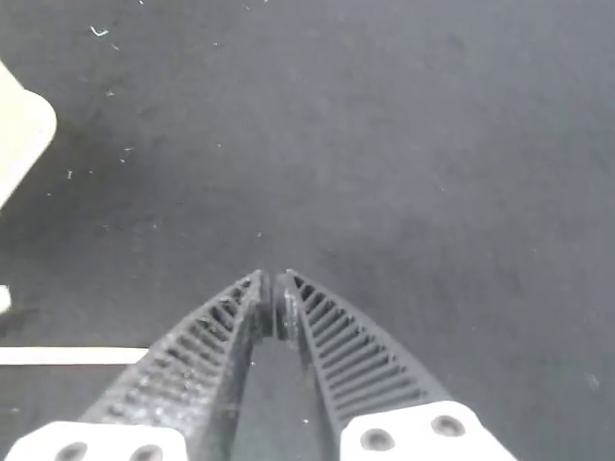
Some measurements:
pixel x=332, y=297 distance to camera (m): 0.116
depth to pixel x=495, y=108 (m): 0.207
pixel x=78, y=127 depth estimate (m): 0.195
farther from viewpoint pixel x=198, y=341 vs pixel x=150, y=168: pixel x=150, y=168
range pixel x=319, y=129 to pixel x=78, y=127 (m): 0.104
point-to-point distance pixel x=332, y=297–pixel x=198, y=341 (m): 0.035
